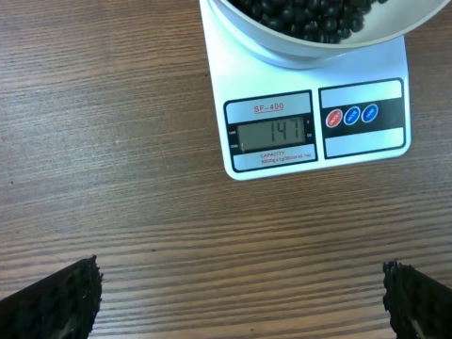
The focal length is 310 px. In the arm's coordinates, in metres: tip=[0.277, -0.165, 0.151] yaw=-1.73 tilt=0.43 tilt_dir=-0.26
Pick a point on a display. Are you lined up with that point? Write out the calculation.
Display: at (270, 135)
Going straight down, the gripper lands at: (239, 204)
Gap right in the image ≈ 0.023 m
Gap up in the image ≈ 0.056 m
Image right, in the arm's axes = (cos(yaw), sin(yaw)) = (cos(-1.73), sin(-1.73)) = (-0.159, -0.987)
Image up, in the arm's axes = (-sin(yaw), cos(yaw)) = (0.987, -0.159)
Move = gap right × image right + gap up × image up = 0.023 × (-0.159, -0.987) + 0.056 × (0.987, -0.159) = (0.052, -0.032) m
Target = tip + move = (0.277, -0.165) + (0.052, -0.032) = (0.329, -0.197) m
Length of the move = √(0.052² + (-0.032)²) = 0.061 m
Lined up (within 0.02 m)? 0.061 ≥ 0.02, so no
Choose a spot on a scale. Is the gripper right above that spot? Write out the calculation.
Scale: at (367, 141)
Going straight down, the gripper lands at: (239, 204)
Gap right in the image ≈ 0.101 m
Gap up in the image ≈ 0.053 m
Image right, in the arm's axes = (cos(yaw), sin(yaw)) = (cos(-1.73), sin(-1.73)) = (-0.159, -0.987)
Image up, in the arm's axes = (-sin(yaw), cos(yaw)) = (0.987, -0.159)
Move = gap right × image right + gap up × image up = 0.101 × (-0.159, -0.987) + 0.053 × (0.987, -0.159) = (0.036, -0.108) m
Target = tip + move = (0.277, -0.165) + (0.036, -0.108) = (0.313, -0.273) m
Length of the move = √(0.036² + (-0.108)²) = 0.114 m
Lined up (within 0.02 m)? 0.114 ≥ 0.02, so no
